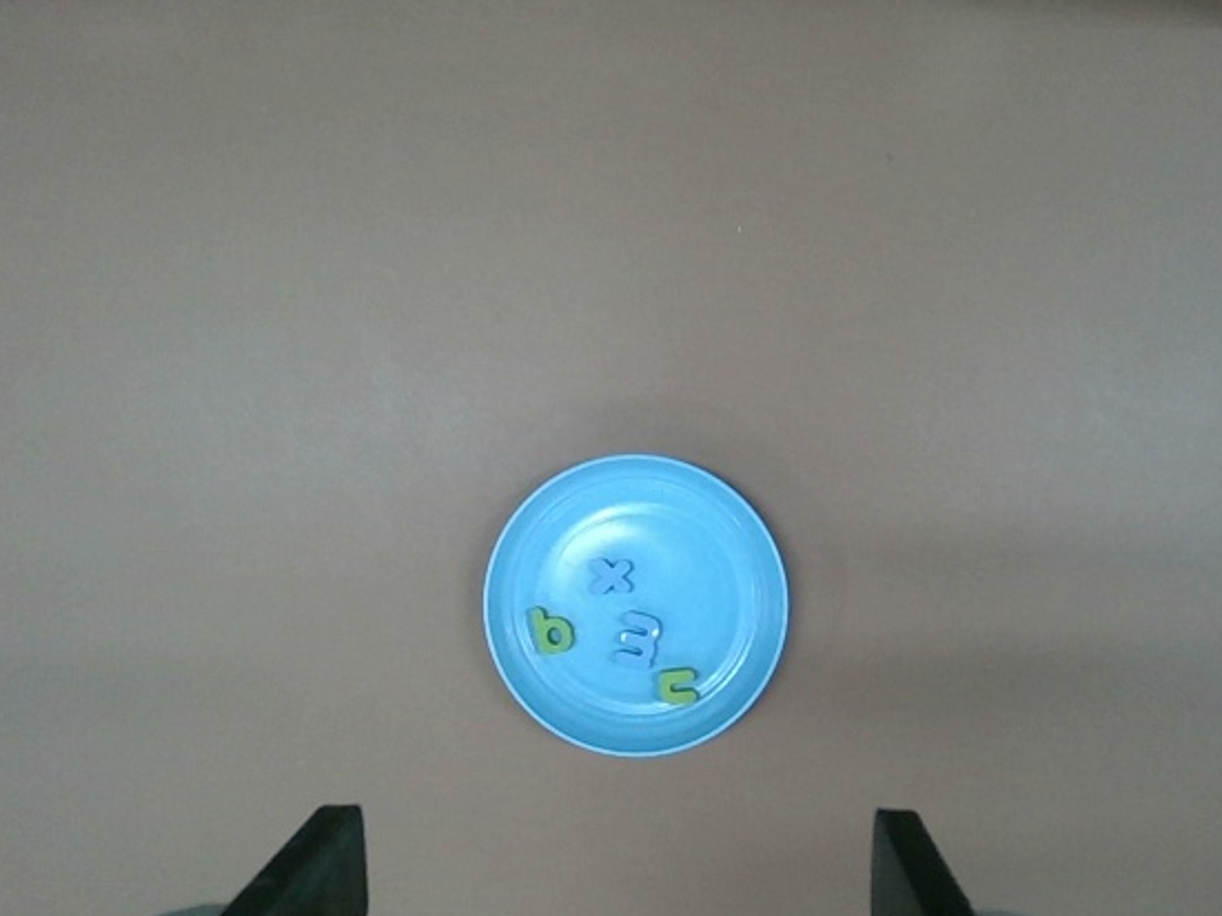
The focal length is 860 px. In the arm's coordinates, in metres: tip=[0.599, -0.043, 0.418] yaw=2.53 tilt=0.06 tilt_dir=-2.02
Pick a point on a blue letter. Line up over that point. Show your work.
Blue letter: at (637, 642)
Where the gripper would land: (665, 609)
Gap right in the picture: about -0.020 m
Gap up in the picture: about -0.022 m
Picture right, in the arm's axes = (cos(yaw), sin(yaw)) = (cos(2.53), sin(2.53)) = (-0.819, 0.574)
Picture up, in the arm's axes = (-sin(yaw), cos(yaw)) = (-0.574, -0.819)
Move = gap right * picture right + gap up * picture up = -0.020 * (-0.819, 0.574) + (-0.022) * (-0.574, -0.819) = (0.029, 0.007) m
Target = tip + move = (0.599, -0.043) + (0.029, 0.007) = (0.628, -0.036) m
Distance to move = sqrt(0.029^2 + 0.007^2) = 0.030 m
Lined up before moving (within 0.02 m)? 0.030 >= 0.02, so no
